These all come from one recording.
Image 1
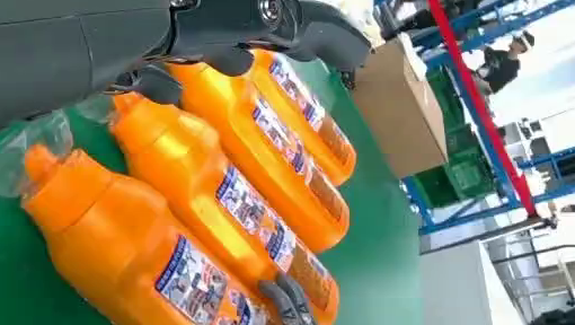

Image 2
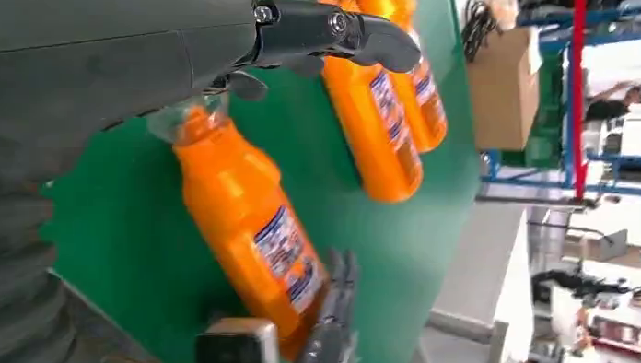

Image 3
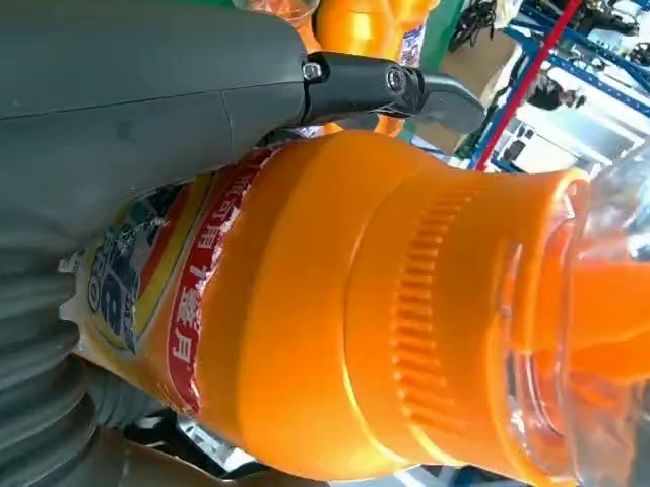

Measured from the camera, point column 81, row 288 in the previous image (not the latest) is 10.5 inches away.
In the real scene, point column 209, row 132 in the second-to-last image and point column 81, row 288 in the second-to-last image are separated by 5.3 inches, point to point.
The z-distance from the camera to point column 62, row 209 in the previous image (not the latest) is 9.9 inches.
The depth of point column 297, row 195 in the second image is 17.2 inches.
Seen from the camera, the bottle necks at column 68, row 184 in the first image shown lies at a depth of 10.8 inches.
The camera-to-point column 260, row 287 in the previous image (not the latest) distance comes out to 12.6 inches.
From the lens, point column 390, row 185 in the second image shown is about 19.4 inches away.
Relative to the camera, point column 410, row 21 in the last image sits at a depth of 17.0 inches.
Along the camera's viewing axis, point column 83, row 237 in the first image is 10.7 inches out.
